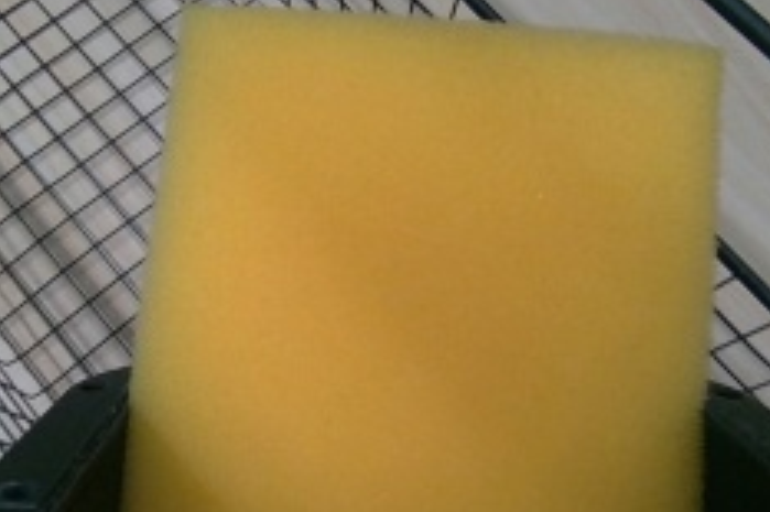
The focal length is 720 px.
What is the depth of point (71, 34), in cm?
24.5
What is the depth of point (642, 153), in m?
0.083
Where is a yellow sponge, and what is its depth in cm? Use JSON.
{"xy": [418, 391], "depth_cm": 8.2}
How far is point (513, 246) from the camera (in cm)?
8.3
